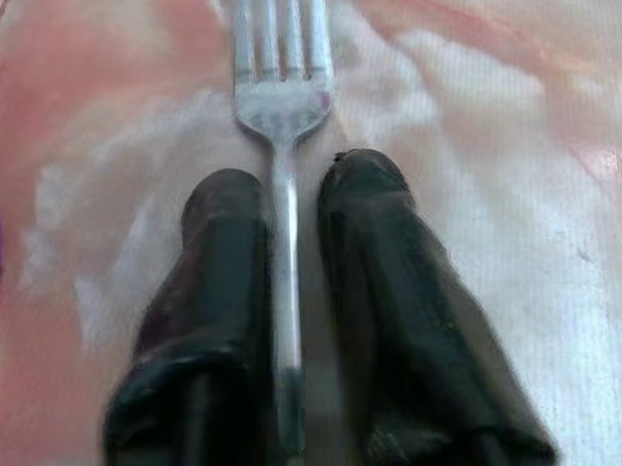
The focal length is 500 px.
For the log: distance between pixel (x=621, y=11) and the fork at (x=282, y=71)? The distance is about 0.091 m.
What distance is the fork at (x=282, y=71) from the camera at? That's 0.122 m.
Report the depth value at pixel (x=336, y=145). The camera is 0.115 m from pixel (x=336, y=145).
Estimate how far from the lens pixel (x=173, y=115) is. That's 0.120 m.
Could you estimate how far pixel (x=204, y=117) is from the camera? Close to 0.120 m.
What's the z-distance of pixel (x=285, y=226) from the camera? Close to 0.105 m.
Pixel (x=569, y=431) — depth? 0.086 m or so.
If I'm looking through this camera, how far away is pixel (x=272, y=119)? About 0.116 m.
